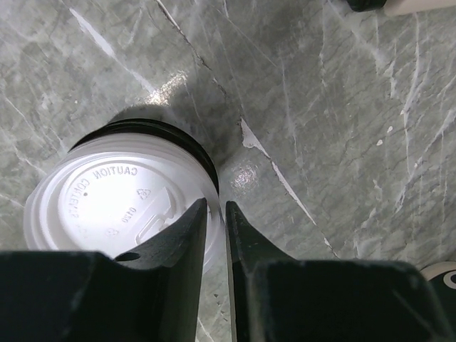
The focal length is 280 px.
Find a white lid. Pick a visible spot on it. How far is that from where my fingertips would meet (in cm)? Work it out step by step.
Where the fingertips would meet: pixel (215, 206), depth: about 14.9 cm
White lid: pixel (111, 195), depth: about 14.5 cm
Ahead = object depth - fingertip depth = 14.5 - 14.9 = -0.4 cm
Right of the fingertips: about -5.4 cm
Down from the fingertips: about -0.6 cm
Total distance = sqrt(ahead^2 + right^2 + down^2) = sqrt((-0.4)^2 + (-5.4)^2 + (-0.6)^2) = 5.4 cm
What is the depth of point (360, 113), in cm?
18.4
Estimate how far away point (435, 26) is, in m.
0.17
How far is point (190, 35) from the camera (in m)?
0.16
